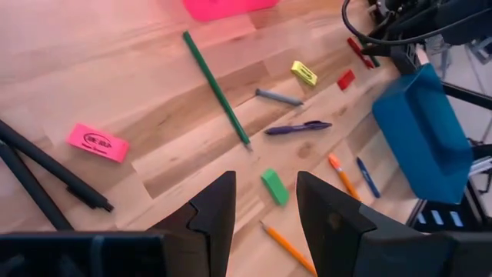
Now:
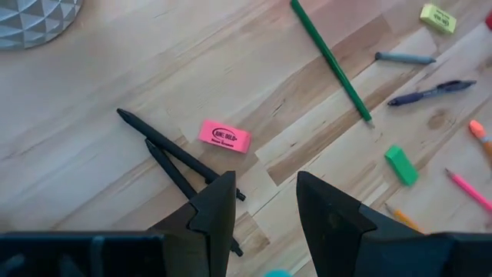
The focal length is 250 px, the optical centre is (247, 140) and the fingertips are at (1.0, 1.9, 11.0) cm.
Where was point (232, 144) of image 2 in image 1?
[105, 151]
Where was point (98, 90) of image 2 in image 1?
out of view
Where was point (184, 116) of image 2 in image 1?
[51, 117]
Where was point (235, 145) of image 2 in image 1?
[109, 153]
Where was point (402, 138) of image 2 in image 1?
[276, 163]
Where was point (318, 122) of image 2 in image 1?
[200, 141]
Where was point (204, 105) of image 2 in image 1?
[78, 109]
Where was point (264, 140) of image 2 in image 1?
[143, 151]
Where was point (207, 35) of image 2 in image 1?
[94, 44]
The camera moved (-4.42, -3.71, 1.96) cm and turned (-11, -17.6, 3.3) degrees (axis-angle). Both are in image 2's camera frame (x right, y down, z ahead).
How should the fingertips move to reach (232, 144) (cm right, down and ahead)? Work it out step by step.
In image 1: (105, 151)
Lens distortion: small
Without the rotation = (105, 151) rotated by (11, 17.6, -3.3) degrees = (193, 109)
Disparity in x = 193 - 232 = -39 px
Pixels from centre = 193 - 247 = -54 px
Depth = (focal length * move right - pixels from centre * move ahead) / disparity = (250 * (-4.42) - (-54) * 1.96) / (-39) = (-1105 - (-105.84)) / (-39) = -999.16 / (-39) = 25.6 cm
Right of the camera = (x - centre x) * depth / focal length = (232 - 247) * 25.6 / 250 = -1.5 cm
Down from the camera = (y - centre y) * depth / focal length = (144 - 140) * 25.6 / 250 = 0.4 cm
Offset = (right, down, depth) - fingertips = (-1.5, 0.4, 25.6) - (1.0, 1.9, 11.0) = (-2.5, -1.5, 14.6) cm
Between the fingers? no
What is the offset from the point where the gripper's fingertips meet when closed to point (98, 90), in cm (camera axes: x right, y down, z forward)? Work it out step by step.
In image 1: out of view, so can't triangulate
Estimated depth ≈ 22.6 cm
Right of the camera ≈ -13.7 cm
Down from the camera ≈ -4.6 cm
Offset = (right, down, depth) - fingertips = (-13.7, -4.6, 22.6) - (1.0, 1.9, 11.0) = (-14.7, -6.5, 11.6) cm
Between the fingers? no
